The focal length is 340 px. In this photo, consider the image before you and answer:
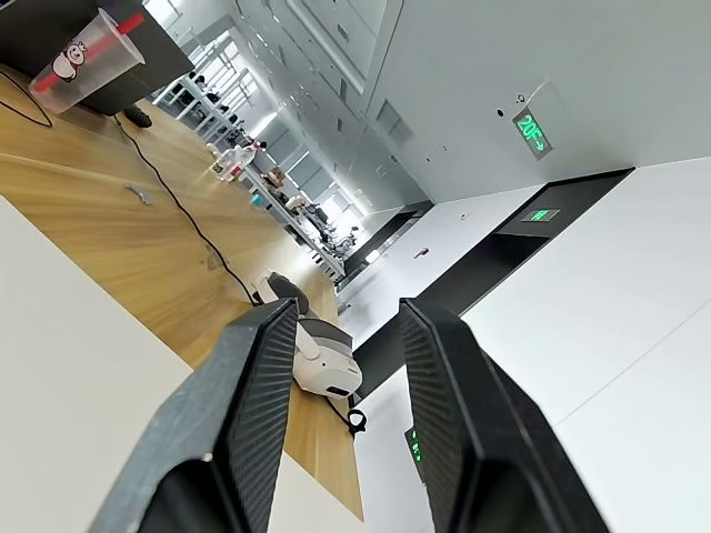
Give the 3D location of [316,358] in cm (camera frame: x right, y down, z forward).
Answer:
(-6.0, 11.2, 52.0)

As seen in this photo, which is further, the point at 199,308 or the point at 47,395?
the point at 199,308

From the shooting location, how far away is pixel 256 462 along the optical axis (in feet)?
0.215

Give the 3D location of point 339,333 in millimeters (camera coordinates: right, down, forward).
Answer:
(-28, 86, 597)

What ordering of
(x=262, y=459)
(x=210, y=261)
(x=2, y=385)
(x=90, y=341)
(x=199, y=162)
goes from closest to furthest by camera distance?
1. (x=262, y=459)
2. (x=2, y=385)
3. (x=90, y=341)
4. (x=210, y=261)
5. (x=199, y=162)

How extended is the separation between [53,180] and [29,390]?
0.323 metres

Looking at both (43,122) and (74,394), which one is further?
(43,122)

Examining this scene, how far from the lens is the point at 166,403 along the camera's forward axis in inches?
2.44

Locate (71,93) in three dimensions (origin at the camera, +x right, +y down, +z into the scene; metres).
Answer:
(-0.461, -0.312, 0.541)

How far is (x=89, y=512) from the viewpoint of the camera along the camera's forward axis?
0.631 feet

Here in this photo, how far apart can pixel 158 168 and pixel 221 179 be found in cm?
43.7

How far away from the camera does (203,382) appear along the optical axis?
2.54 inches

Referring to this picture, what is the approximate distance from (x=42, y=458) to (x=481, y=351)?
0.257 meters

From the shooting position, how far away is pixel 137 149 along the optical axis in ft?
2.406

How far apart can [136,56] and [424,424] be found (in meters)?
0.716

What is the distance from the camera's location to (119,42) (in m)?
0.524

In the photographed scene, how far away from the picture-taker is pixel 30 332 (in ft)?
0.802

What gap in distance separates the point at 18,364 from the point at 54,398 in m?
0.032

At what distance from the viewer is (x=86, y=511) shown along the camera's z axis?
0.191 metres

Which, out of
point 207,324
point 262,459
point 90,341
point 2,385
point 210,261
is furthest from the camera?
point 210,261

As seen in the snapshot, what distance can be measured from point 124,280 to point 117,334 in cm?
9.4

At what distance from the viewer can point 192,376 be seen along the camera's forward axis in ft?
0.218
